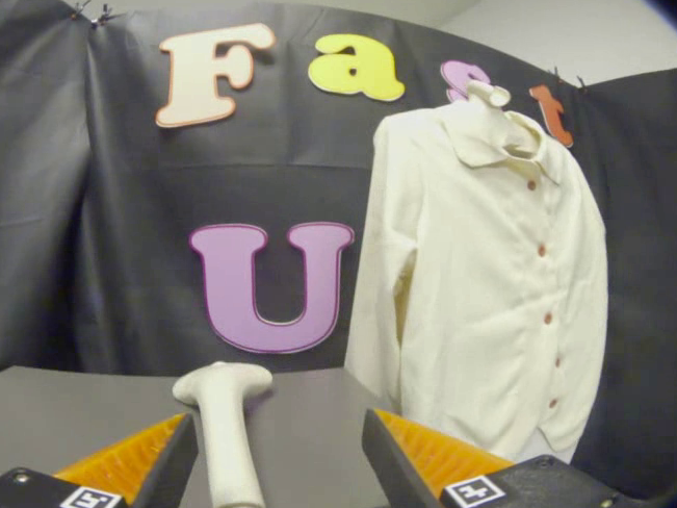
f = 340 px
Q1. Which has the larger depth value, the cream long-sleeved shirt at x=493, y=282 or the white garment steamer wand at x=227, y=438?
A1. the cream long-sleeved shirt

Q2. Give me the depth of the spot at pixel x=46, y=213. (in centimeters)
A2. about 39.4 centimeters

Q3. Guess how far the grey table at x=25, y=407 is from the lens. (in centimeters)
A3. about 20.1 centimeters

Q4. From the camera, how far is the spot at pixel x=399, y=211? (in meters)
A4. about 0.347 meters

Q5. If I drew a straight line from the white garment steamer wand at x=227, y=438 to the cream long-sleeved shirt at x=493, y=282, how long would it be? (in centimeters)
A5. about 32.1 centimeters

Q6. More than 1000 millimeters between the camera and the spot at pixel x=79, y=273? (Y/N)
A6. N

